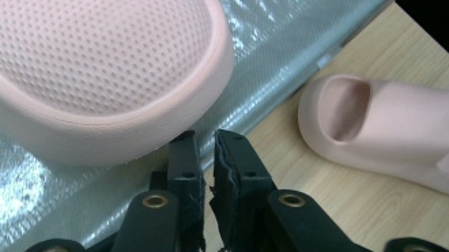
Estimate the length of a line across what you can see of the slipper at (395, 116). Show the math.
Real span: about 9.2 cm
Edges: (380, 172), (404, 85)
Apparent span = sqrt((404 - 380)^2 + (172 - 85)^2) = 90 px
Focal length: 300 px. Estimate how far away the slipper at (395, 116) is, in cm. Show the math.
Distance = focal length * real span / apparent span = 300 * 9.2 / 90 = 30.7 cm
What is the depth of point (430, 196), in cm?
34.1
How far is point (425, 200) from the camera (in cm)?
33.9
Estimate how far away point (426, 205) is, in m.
0.338
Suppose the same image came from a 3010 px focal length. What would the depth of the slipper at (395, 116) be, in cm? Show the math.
Distance = focal length * real span / apparent span = 3010 * 9.2 / 90 = 307.7 cm
